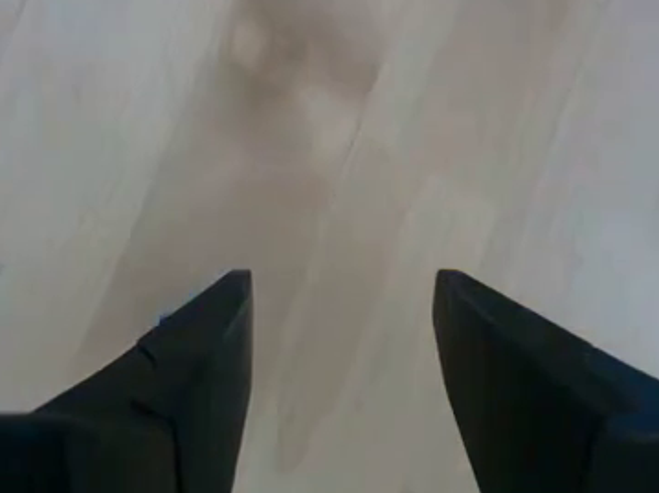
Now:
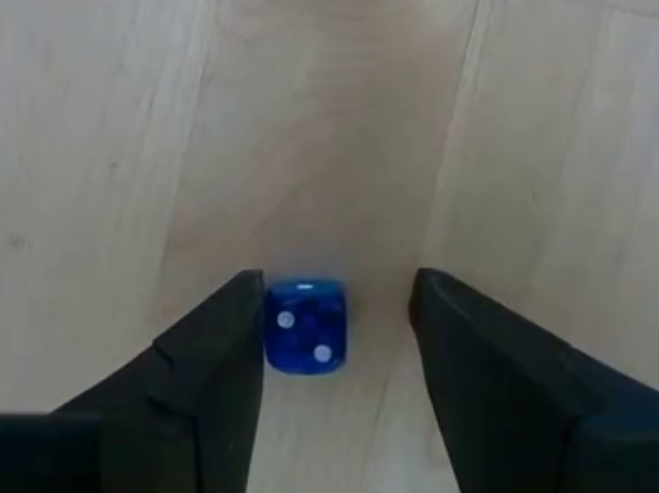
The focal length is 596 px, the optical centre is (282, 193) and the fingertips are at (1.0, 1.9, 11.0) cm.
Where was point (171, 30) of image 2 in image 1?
[142, 131]
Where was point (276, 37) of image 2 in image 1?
[215, 147]
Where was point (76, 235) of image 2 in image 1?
[41, 270]
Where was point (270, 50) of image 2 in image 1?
[209, 154]
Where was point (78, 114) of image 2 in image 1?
[62, 180]
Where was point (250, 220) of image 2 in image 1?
[179, 273]
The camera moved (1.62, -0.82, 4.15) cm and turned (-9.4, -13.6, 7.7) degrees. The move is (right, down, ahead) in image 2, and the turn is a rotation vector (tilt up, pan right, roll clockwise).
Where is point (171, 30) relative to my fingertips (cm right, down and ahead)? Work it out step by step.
Match in image 1: (142, 131)
Lens distortion: small
Without the rotation = (142, 131) rotated by (9.4, 13.6, -7.7) degrees = (270, 43)
Shift in x = 270 − 171 = 99 px
Pixels from centre = 270 − 282 = -12 px
Depth = (focal length × move right − pixels from centre × move ahead) ÷ shift = (596 × 1.62 − (-12) × 4.15) ÷ 99 = (965.52 − (-49.8)) ÷ 99 = 1015.32 ÷ 99 = 10.3 cm
Right of the camera = (x − centre x) × depth ÷ focal length = (171 − 282) × 10.3 ÷ 596 = -1.9 cm
Down from the camera = (y − centre y) × depth ÷ focal length = (30 − 193) × 10.3 ÷ 596 = -2.8 cm
Offset = (right, down, depth) − fingertips = (-1.9, -2.8, 10.3) − (1.0, 1.9, 11.0) = (-2.9, -4.7, -0.7) cm
Is that point where the fingertips would close? no
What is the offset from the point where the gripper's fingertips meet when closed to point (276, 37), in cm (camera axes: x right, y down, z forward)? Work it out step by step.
Match in image 1: (215, 147)
Lens distortion: small
Without the rotation = (215, 147) rotated by (9.4, 13.6, -7.7) degrees = (345, 46)
Shift in x = 345 − 276 = 69 px
Pixels from centre = 345 − 282 = 63 px
Depth = (focal length × move right − pixels from centre × move ahead) ÷ shift = (596 × 1.62 − 63 × 4.15) ÷ 69 = (965.52 − 261.45) ÷ 69 = 704.07 ÷ 69 = 10.2 cm
Right of the camera = (x − centre x) × depth ÷ focal length = (276 − 282) × 10.2 ÷ 596 = -0.1 cm
Down from the camera = (y − centre y) × depth ÷ focal length = (37 − 193) × 10.2 ÷ 596 = -2.7 cm
Offset = (right, down, depth) − fingertips = (-0.1, -2.7, 10.2) − (1.0, 1.9, 11.0) = (-1.1, -4.6, -0.8) cm
Is that point where the fingertips would close? no
